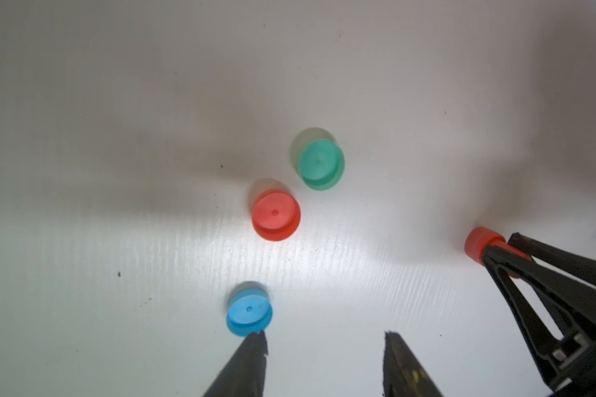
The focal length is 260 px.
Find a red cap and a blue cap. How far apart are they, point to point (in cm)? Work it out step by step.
Red cap: at (275, 215), depth ≈ 14.4 cm
Blue cap: at (250, 314), depth ≈ 15.5 cm
Offset in the image plane ≈ 5.9 cm
Depth offset = 15.5 - 14.4 = 1.1 cm
Total distance = √(offset in the image plane² + depth offset²) = √(5.9² + 1.1²) = 6.0 cm
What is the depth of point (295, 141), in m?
0.140
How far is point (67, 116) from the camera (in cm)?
10.6
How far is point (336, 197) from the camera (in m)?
0.157
